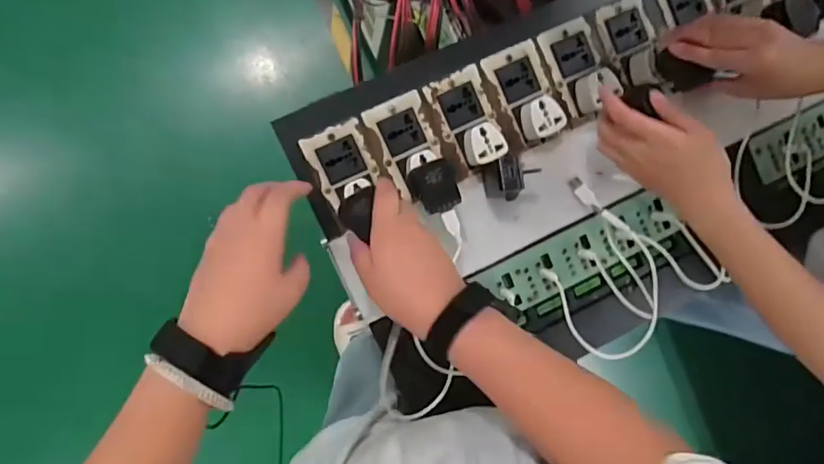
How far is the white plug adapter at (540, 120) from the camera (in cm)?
50.9
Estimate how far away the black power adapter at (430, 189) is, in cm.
47.1
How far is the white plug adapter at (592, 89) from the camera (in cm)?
52.1
